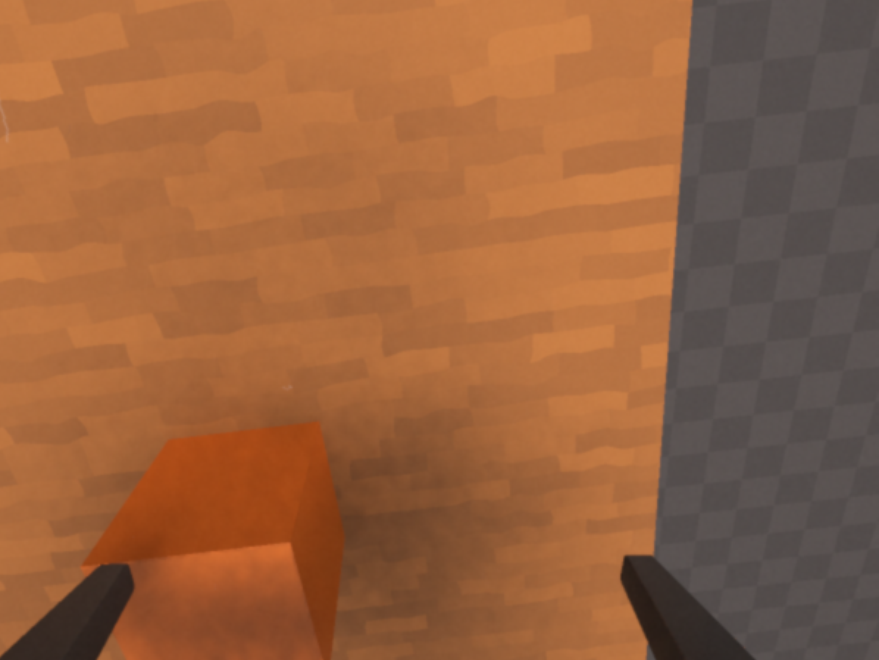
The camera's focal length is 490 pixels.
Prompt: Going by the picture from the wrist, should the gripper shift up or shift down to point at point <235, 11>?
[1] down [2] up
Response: 2

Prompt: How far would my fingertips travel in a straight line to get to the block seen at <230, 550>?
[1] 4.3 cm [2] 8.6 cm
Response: 1

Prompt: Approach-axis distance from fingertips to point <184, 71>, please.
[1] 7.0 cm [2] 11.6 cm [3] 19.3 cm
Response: 1

